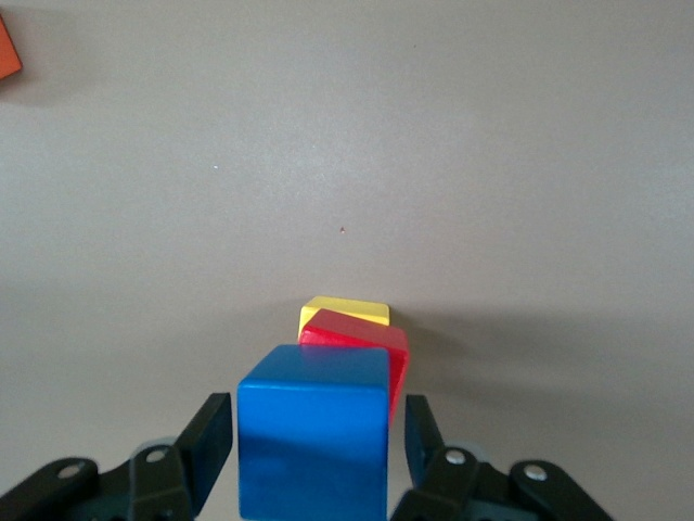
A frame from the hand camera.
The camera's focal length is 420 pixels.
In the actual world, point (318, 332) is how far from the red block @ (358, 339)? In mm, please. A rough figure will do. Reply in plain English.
My estimate is 17 millimetres.

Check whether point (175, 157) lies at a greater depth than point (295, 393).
yes

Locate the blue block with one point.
(315, 441)

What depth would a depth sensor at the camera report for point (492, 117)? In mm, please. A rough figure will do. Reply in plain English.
264 millimetres from the camera.

